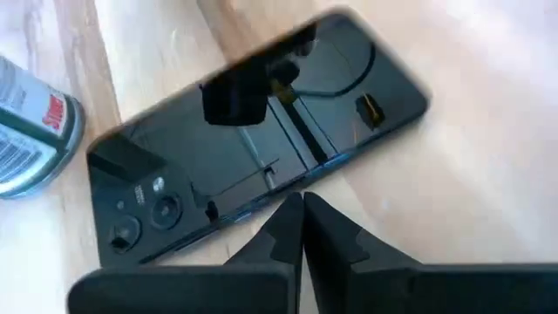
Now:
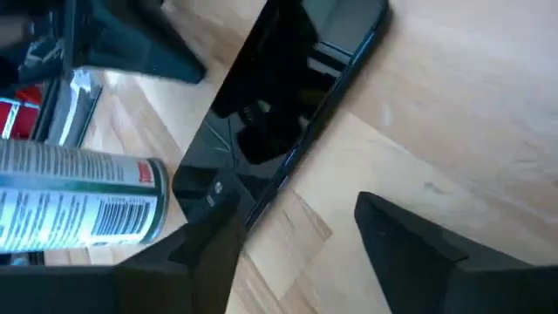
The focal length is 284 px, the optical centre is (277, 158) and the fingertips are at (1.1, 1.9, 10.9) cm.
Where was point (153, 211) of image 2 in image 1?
[41, 165]
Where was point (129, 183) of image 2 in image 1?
[26, 117]
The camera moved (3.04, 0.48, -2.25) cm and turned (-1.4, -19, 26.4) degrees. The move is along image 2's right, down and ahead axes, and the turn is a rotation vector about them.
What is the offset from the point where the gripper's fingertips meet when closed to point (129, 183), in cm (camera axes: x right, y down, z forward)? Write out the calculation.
In image 1: (26, 117)
Lens distortion: small
Corrected for the turn = (26, 117) rotated by (1.4, 19, -26.4) degrees = (162, 194)
Parallax in x = 162 - 129 = 33 px
Pixels from centre = 162 - 277 = -115 px
Depth = (focal length * move right - pixels from centre * move ahead) / parallax = (284 * 3.04 - (-115) * (-2.25)) / 33 = (863.36 - 258.75) / 33 = 604.61 / 33 = 18.3 cm
Right of the camera = (x - centre x) * depth / focal length = (129 - 277) * 18.3 / 284 = -9.5 cm
Down from the camera = (y - centre y) * depth / focal length = (183 - 158) * 18.3 / 284 = 1.6 cm
From the fingertips = (right, down, depth) - fingertips = (-9.5, 1.6, 18.3) - (1.1, 1.9, 10.9) = (-10.6, -0.3, 7.4) cm
Between the fingers? no
